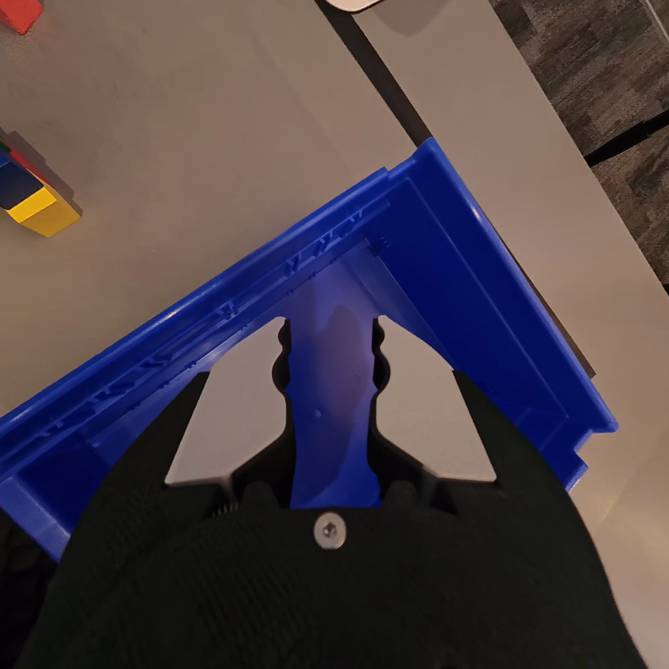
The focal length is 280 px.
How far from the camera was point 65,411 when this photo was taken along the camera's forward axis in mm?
125

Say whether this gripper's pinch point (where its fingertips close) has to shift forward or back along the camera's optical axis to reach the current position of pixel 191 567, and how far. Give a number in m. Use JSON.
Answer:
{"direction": "back", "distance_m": 0.100}

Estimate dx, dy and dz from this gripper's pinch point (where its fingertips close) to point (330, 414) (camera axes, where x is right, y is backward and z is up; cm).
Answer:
(-0.2, -9.0, -7.4)

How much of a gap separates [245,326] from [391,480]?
0.175m

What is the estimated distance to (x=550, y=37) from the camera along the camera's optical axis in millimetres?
1305

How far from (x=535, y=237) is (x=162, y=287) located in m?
0.362

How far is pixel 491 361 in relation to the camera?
226 mm

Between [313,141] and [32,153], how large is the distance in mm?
201

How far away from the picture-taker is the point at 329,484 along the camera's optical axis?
0.765 ft

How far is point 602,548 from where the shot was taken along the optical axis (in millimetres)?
309

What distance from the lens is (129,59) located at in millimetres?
211

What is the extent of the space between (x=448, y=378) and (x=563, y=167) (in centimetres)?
37.3

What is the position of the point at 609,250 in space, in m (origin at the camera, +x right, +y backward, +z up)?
(0.320, -0.327, 0.098)

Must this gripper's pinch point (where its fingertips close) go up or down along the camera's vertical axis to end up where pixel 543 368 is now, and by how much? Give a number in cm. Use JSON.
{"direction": "down", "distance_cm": 3.0}

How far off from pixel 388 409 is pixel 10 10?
1.116ft

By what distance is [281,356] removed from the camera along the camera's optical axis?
0.333 feet

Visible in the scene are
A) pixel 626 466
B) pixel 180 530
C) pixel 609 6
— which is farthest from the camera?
pixel 609 6

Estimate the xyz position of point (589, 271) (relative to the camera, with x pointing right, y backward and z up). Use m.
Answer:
(0.289, -0.318, 0.071)

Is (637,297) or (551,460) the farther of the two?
(637,297)

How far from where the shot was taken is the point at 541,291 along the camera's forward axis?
0.985ft

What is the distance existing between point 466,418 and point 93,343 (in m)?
0.240

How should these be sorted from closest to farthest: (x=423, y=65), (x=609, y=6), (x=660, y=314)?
(x=423, y=65)
(x=660, y=314)
(x=609, y=6)

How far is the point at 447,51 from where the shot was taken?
0.282 metres

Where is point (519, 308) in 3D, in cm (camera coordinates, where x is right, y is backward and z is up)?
(11.6, -17.6, 1.7)

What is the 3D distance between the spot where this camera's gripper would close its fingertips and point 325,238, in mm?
54

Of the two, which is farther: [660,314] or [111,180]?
[660,314]

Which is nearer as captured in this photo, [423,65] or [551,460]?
[551,460]
